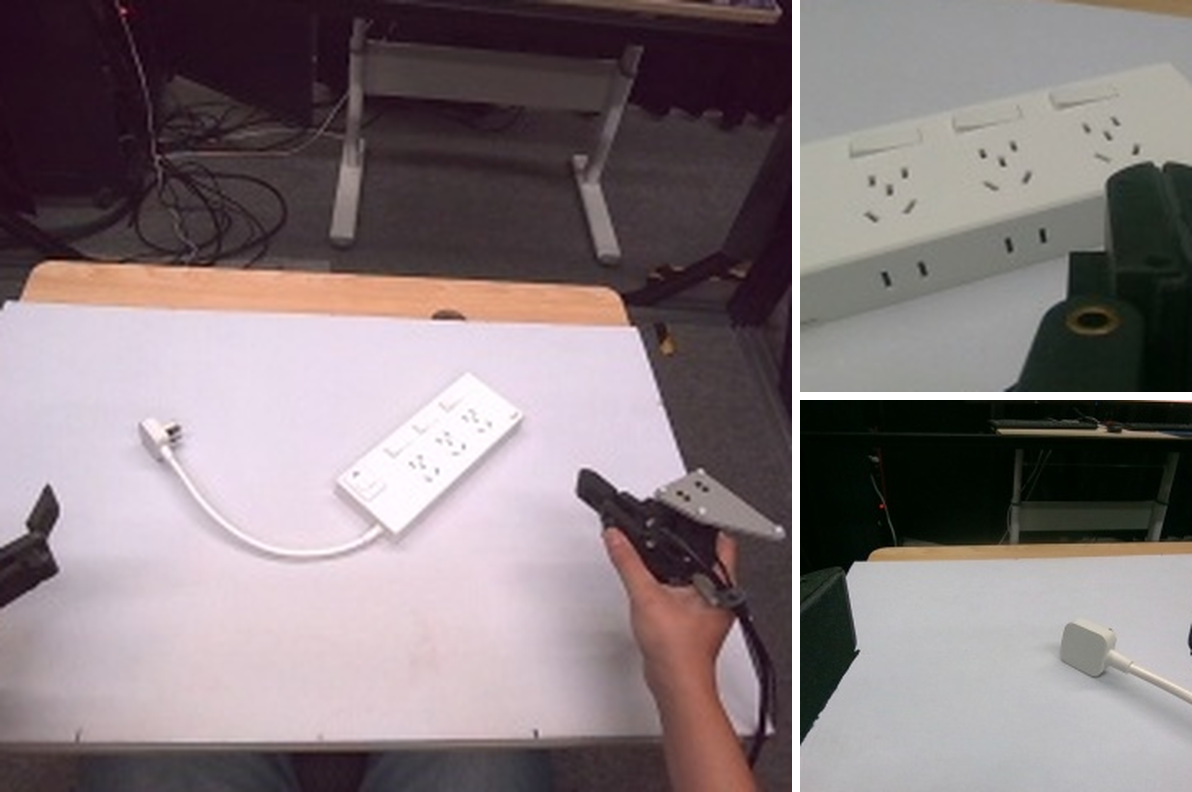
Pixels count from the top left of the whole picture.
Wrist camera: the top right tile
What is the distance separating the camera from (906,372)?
211 mm

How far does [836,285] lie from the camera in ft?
0.752

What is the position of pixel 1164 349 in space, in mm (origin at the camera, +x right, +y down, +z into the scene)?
(20, 19, 76)

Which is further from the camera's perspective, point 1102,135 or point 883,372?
point 1102,135

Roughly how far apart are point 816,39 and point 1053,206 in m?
0.289

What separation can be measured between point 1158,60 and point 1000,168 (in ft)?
0.499

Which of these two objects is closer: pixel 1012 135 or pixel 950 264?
pixel 950 264

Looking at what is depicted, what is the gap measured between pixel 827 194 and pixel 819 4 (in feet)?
1.008

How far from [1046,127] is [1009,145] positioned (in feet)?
0.062

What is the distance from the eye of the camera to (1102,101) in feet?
0.920

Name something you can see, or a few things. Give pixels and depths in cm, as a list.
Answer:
- power strip [953, 200]: 24.1 cm

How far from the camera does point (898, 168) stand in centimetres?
26.4

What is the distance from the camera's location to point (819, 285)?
228 millimetres

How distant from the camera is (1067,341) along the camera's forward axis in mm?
68

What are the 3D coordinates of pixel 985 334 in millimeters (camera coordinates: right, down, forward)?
(-3, 47, 218)

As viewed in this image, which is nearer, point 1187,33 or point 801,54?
point 1187,33

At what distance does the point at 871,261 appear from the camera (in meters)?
0.227

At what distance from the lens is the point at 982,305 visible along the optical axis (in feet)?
0.752
